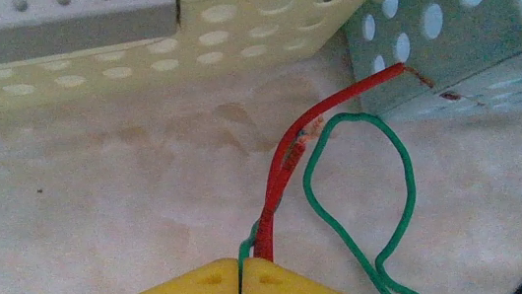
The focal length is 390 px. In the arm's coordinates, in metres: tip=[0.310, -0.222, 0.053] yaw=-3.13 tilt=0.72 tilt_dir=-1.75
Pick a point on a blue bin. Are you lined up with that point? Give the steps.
Blue bin: at (440, 26)
Spot straight below the gripper: (220, 266)
Error right in the image ≈ 0.047 m
Error up in the image ≈ 0.061 m
Image right, in the arm's axes = (cos(yaw), sin(yaw)) = (cos(-3.13), sin(-3.13)) = (-1.000, -0.012)
Image up, in the arm's axes = (-sin(yaw), cos(yaw)) = (0.012, -1.000)
Move = error right × image right + error up × image up = 0.047 × (-1.000, -0.012) + 0.061 × (0.012, -1.000) = (-0.046, -0.062) m
New position = tip + move = (0.310, -0.222) + (-0.046, -0.062) = (0.264, -0.284) m
Distance to move = √((-0.046)² + (-0.062)²) = 0.077 m
Lined up (within 0.02 m)? 0.077 ≥ 0.02, so no
